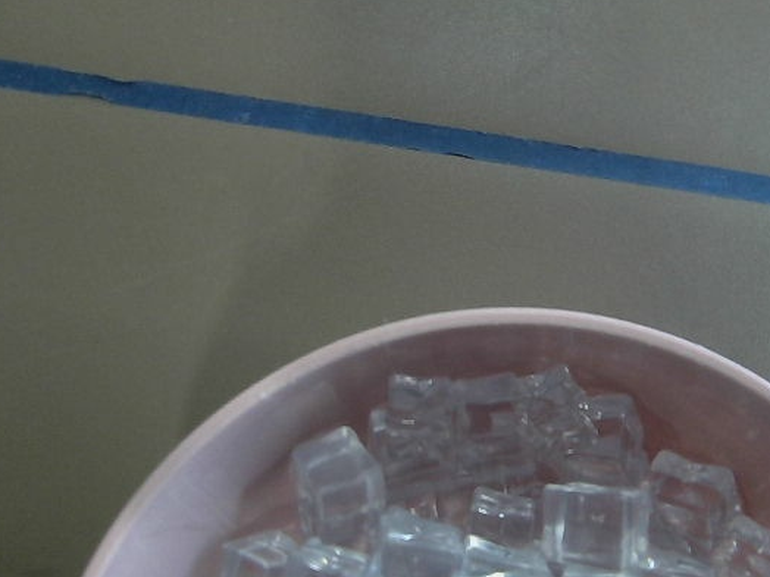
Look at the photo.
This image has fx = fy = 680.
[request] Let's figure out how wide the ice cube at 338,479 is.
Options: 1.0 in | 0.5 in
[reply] 1.0 in
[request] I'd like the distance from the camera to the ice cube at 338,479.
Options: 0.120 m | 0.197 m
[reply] 0.197 m
